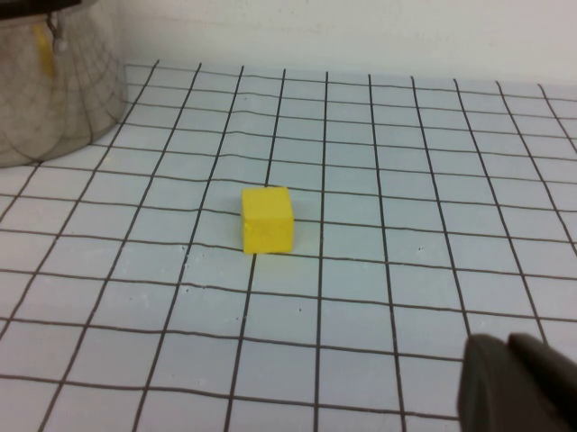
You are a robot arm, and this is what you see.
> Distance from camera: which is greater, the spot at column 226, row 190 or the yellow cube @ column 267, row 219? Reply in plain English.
Out of the spot at column 226, row 190 and the yellow cube @ column 267, row 219, the one further from the camera is the spot at column 226, row 190.
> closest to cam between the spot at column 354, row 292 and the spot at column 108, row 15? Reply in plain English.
Between the spot at column 108, row 15 and the spot at column 354, row 292, the nearer to the camera turns out to be the spot at column 354, row 292.
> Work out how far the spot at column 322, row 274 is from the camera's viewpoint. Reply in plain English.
The picture puts the spot at column 322, row 274 at a depth of 40.4 centimetres.
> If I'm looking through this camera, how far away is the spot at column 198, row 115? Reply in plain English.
The range from the camera to the spot at column 198, row 115 is 56.7 centimetres.
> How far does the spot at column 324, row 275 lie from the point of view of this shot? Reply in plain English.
Looking through the camera, the spot at column 324, row 275 is about 40.3 centimetres away.
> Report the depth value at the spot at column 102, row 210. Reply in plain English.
The distance from the camera to the spot at column 102, row 210 is 44.8 centimetres.
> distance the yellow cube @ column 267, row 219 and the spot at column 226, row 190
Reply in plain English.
The yellow cube @ column 267, row 219 and the spot at column 226, row 190 are 9.3 centimetres apart.
